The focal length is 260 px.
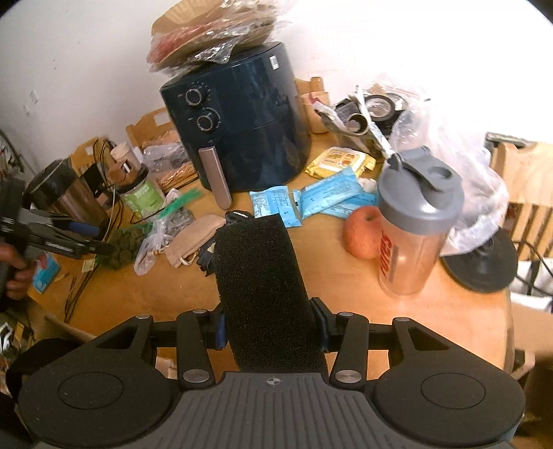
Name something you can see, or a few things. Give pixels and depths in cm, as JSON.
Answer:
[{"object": "pouch", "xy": [193, 240], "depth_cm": 46.9}, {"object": "apple", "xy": [363, 236], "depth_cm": 35.0}, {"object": "black foam sponge", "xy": [265, 283], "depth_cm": 11.2}, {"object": "shaker bottle", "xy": [414, 228], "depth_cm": 21.0}, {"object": "kettle", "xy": [65, 193], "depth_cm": 50.8}, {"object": "wooden table", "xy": [346, 293], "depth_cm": 35.7}]

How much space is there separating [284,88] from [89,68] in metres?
1.011

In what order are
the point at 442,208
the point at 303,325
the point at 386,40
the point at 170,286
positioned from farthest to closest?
the point at 386,40 → the point at 170,286 → the point at 442,208 → the point at 303,325

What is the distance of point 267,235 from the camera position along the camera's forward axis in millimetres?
126

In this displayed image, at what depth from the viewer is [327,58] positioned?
59.6 cm

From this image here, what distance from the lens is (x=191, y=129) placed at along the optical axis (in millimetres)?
456

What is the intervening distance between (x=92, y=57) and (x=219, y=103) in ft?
3.026

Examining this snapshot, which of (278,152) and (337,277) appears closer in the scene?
(337,277)

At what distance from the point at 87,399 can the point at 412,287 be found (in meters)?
0.343

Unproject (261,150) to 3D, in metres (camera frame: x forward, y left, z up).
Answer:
(0.474, 0.023, 0.172)

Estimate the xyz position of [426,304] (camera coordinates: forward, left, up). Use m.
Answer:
(0.307, -0.213, -0.088)

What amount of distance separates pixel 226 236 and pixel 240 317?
1.67 inches

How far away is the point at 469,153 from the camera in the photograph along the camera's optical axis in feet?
0.991

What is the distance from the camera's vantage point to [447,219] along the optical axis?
0.631 feet

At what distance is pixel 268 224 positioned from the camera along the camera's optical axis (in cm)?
13.0

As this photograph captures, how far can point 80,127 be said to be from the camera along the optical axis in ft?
3.314

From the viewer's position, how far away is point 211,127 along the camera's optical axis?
0.429 meters

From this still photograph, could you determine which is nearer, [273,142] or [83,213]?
[273,142]
